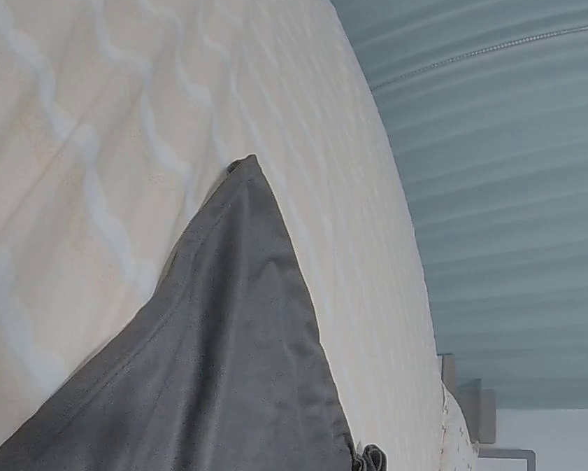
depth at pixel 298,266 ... 35.4 centimeters
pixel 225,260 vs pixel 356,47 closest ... Pixel 225,260
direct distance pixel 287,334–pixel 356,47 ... 144.2 centimeters
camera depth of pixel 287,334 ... 31.7 centimeters
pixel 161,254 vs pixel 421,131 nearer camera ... Pixel 161,254
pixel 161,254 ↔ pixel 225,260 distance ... 5.7 centimeters
